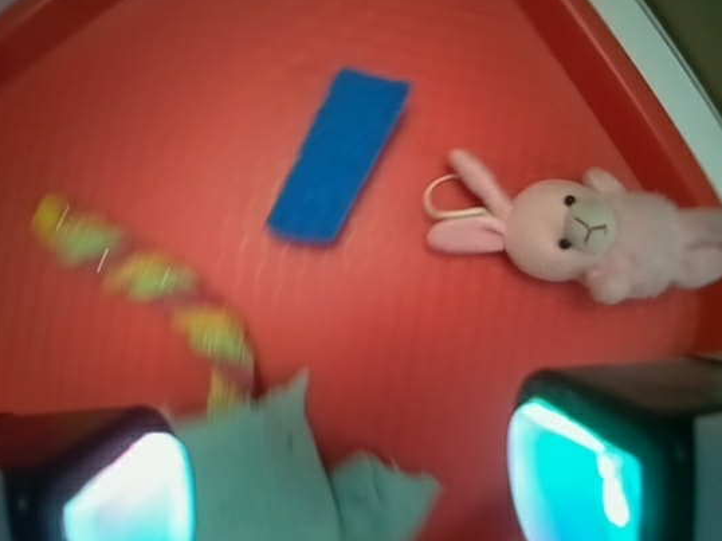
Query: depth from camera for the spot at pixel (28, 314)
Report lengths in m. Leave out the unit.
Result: 0.173
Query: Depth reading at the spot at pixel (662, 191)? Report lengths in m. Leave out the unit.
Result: 0.181
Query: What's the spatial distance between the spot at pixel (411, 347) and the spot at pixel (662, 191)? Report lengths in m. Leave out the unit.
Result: 0.124
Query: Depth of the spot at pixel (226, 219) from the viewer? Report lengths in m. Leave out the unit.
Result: 0.180
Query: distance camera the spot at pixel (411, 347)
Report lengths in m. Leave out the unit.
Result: 0.183
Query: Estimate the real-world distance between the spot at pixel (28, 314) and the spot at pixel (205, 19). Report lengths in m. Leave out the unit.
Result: 0.143
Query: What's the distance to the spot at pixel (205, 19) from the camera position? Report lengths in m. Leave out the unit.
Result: 0.181
